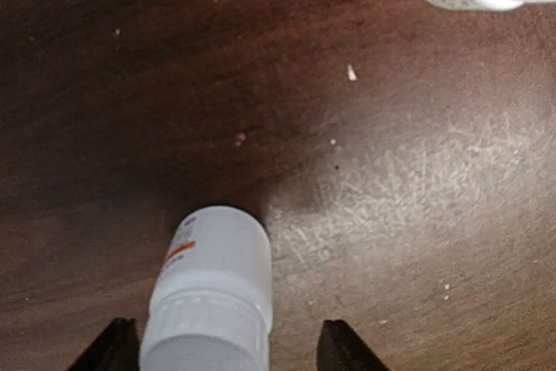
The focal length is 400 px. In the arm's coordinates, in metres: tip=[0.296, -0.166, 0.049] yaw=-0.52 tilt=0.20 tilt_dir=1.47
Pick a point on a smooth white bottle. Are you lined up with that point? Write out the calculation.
Smooth white bottle: pixel (209, 277)
Spot straight below the gripper: (230, 340)
Offset right in the picture: about -0.006 m
Offset up in the picture: about 0.020 m
Picture right, in the arm's axes = (cos(yaw), sin(yaw)) = (cos(-0.52), sin(-0.52)) = (0.868, -0.497)
Picture up, in the arm's axes = (-sin(yaw), cos(yaw)) = (0.497, 0.868)
Move = offset right * picture right + offset up * picture up = -0.006 * (0.868, -0.497) + 0.020 * (0.497, 0.868) = (0.005, 0.020) m
Goal = tip + move = (0.296, -0.166) + (0.005, 0.020) = (0.301, -0.146) m
Distance to move = sqrt(0.005^2 + 0.020^2) = 0.021 m
Lined up (within 0.02 m)? 0.021 >= 0.02, so no
